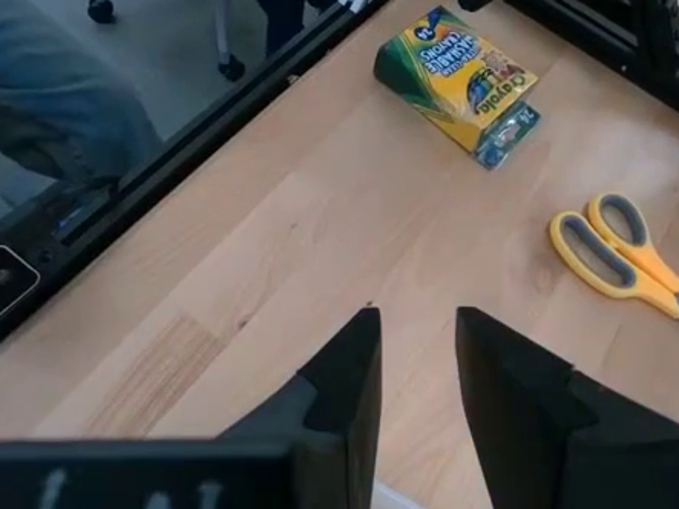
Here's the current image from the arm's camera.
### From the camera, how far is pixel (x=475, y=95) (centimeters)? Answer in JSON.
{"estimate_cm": 33.7}

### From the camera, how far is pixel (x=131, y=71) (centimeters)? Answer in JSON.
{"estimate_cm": 125.6}

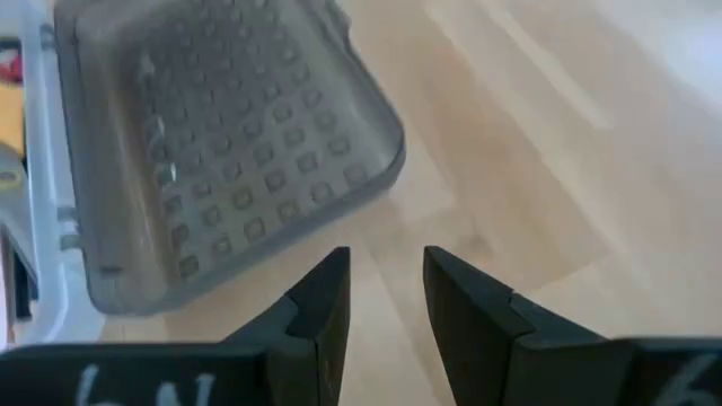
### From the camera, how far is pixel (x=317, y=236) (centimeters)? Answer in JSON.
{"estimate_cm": 16.8}

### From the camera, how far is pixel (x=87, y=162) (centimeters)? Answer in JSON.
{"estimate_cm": 17.4}

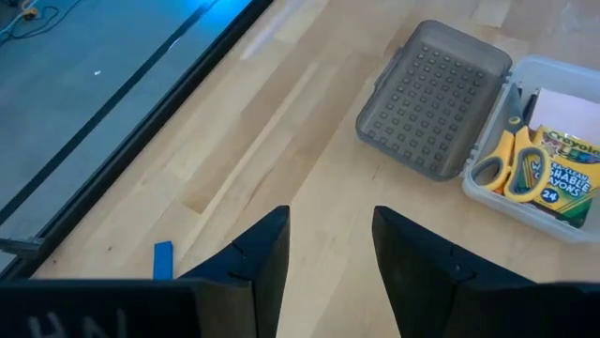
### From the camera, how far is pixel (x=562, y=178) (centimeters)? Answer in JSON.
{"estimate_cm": 30.9}

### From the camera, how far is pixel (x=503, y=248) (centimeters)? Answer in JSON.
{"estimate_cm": 32.3}

